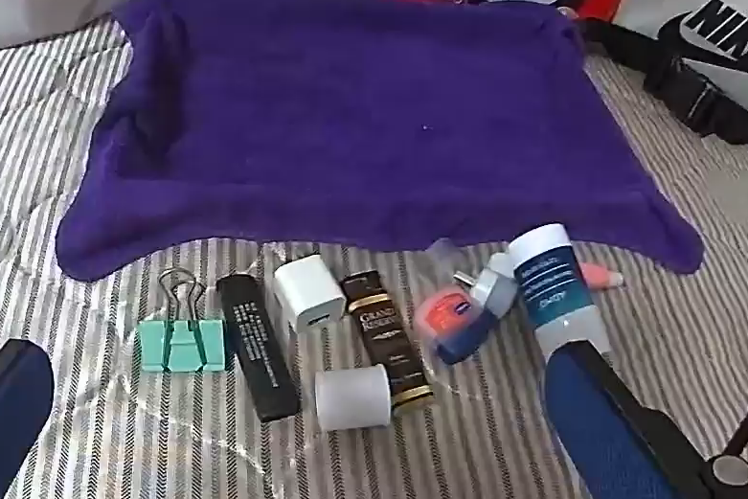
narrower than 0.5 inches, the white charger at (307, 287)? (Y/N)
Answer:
N.
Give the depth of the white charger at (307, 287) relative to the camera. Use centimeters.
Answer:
28.7 centimeters.
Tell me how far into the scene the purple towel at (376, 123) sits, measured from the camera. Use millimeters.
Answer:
401 millimeters.
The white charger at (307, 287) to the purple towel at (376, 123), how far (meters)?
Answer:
0.154 meters.
